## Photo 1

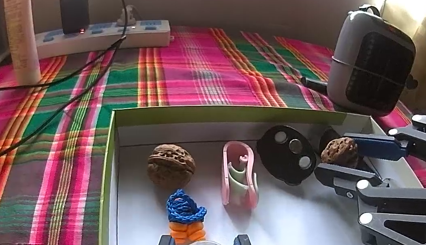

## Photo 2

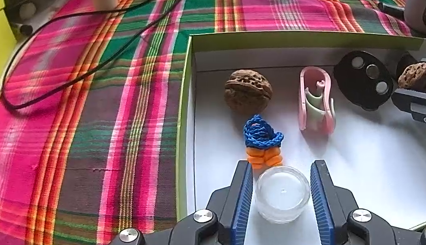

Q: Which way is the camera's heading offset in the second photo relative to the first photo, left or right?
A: left
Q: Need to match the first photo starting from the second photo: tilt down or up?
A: up
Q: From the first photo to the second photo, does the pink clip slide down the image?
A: no
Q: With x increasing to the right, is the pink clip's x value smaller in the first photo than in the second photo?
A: yes
